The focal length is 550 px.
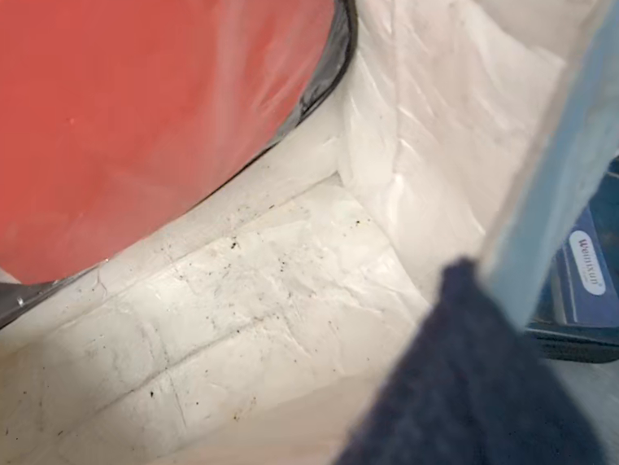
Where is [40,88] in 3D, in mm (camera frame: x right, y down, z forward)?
(-78, -39, 145)

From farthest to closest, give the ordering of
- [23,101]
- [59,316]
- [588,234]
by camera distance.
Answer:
[588,234], [59,316], [23,101]

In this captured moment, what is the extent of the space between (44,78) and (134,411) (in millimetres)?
212

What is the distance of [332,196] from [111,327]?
0.506 ft

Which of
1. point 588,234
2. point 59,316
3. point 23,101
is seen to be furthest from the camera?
point 588,234

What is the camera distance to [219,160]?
22.2 cm

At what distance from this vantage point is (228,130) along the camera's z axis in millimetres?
213

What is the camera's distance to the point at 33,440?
295 millimetres

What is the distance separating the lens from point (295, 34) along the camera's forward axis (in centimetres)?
20.3

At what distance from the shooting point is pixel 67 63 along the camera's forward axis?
0.478ft

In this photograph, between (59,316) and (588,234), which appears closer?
(59,316)

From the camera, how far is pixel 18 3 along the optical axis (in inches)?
4.98

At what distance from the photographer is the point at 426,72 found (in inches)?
7.44

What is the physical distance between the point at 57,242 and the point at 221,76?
0.281ft

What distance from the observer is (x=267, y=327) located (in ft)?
1.05

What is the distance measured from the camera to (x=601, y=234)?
1.240 feet

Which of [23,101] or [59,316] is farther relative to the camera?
[59,316]

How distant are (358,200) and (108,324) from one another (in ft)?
0.54

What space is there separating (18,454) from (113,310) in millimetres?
95

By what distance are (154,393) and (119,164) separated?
16.5 centimetres

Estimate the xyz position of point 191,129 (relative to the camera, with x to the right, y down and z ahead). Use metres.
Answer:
(-0.045, -0.035, 0.197)

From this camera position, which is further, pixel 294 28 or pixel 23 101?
pixel 294 28

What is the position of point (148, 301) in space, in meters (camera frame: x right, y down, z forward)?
(-0.100, 0.040, 0.324)
